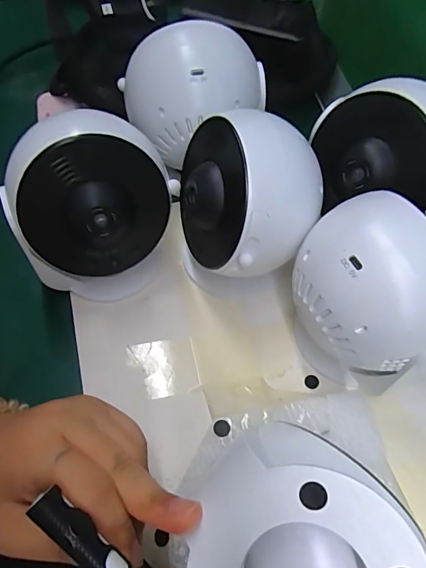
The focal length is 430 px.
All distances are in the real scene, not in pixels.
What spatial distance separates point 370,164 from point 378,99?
41 mm

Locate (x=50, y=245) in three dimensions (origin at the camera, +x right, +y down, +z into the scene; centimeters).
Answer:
(-10.9, -2.4, 29.2)

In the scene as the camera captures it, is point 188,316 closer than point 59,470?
No

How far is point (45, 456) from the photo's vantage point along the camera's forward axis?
16.8 centimetres

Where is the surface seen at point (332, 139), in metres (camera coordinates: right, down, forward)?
(0.086, -0.102, 0.327)

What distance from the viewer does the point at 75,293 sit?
345mm

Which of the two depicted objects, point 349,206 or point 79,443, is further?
point 349,206

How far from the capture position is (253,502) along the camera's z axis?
156 mm

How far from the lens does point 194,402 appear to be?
0.981 ft

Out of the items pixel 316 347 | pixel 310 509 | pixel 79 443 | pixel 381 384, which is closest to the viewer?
pixel 310 509

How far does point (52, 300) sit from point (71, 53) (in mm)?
294

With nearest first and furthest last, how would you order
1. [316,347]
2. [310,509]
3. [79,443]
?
[310,509] → [79,443] → [316,347]

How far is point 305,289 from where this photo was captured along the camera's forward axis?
0.845 feet

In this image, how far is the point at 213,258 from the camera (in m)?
0.302

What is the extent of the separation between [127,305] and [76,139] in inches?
5.16

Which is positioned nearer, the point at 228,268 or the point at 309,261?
the point at 309,261

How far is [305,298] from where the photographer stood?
0.853 ft

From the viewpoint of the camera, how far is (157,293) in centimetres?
35.1

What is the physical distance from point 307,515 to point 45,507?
0.311 ft

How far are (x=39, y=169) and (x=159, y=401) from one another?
0.168m

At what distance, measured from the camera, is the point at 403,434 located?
11.37 inches

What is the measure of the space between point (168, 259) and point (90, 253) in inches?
3.13

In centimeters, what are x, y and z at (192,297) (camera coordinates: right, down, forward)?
(-1.7, 1.3, 34.8)
